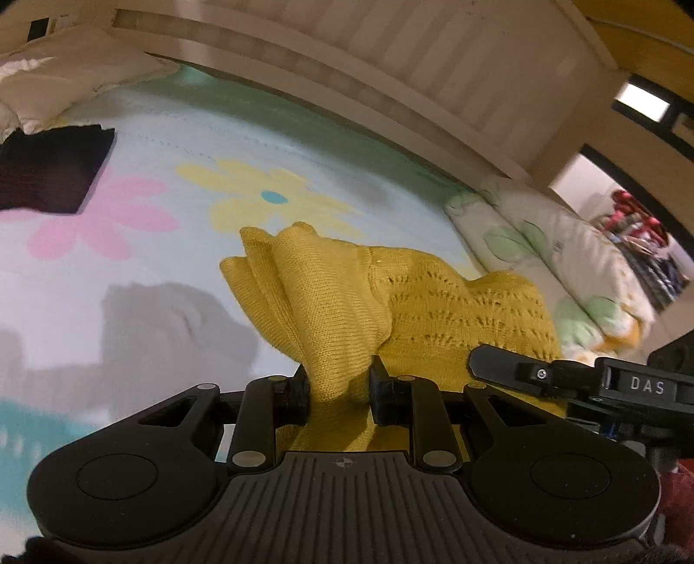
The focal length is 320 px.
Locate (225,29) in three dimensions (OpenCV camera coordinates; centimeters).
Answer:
(-37.1, -82.7, 70.1)

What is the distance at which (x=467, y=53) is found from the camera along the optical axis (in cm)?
84.4

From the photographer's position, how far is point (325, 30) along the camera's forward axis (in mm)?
771

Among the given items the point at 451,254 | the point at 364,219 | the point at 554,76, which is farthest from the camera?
the point at 554,76

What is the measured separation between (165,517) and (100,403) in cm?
23.2

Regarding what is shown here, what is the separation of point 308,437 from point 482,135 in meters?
1.29

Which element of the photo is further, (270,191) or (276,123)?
(276,123)

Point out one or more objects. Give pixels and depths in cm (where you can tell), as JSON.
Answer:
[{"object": "flowered pale-blue bedspread", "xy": [174, 143], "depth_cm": 49.5}, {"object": "folded dark cloth", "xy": [52, 174]}, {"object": "mustard-yellow knitted garment", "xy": [391, 304]}]

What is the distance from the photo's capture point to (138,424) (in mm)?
66

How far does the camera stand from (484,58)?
0.85 meters

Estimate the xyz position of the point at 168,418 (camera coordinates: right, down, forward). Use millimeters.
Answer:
(-52, 36, 80)

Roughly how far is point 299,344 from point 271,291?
27 mm

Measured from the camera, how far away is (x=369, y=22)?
763 mm

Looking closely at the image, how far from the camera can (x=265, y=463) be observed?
2.39 inches

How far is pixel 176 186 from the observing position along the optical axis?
425 millimetres

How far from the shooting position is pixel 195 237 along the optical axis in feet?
1.25

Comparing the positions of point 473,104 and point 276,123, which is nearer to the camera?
point 276,123

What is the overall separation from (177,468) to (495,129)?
53.83 inches
